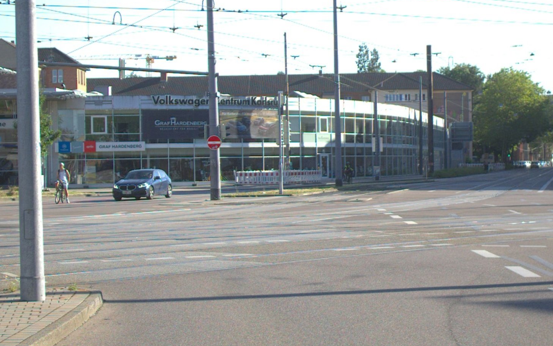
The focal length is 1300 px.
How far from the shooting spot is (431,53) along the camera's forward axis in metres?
48.9

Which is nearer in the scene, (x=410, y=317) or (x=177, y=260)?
(x=410, y=317)

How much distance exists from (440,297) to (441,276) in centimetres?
256

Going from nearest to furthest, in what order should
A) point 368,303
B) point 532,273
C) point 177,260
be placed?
point 368,303
point 532,273
point 177,260

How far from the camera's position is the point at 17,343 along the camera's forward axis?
10556 millimetres

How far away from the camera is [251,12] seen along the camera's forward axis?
1285 inches

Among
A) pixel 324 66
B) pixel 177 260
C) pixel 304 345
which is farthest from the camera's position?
pixel 324 66

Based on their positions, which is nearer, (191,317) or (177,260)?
(191,317)

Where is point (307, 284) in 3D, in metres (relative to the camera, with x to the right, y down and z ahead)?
(0.40, 1.45, 17.06)

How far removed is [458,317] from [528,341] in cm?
182

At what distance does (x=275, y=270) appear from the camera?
19.1m

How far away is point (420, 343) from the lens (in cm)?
1173

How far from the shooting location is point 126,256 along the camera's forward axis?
2212cm

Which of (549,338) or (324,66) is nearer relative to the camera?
(549,338)

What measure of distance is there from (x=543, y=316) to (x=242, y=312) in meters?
3.22

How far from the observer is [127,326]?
41.6ft

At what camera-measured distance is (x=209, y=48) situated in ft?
168

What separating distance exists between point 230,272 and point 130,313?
5.07 meters

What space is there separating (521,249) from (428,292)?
7129 millimetres

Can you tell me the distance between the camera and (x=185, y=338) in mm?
11794

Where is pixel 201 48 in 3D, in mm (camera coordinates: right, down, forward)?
(-2934, -4844, 51139)

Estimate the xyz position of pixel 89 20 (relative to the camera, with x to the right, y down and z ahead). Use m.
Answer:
(-4.86, -3.92, 33.84)

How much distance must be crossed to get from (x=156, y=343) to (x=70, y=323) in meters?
0.91
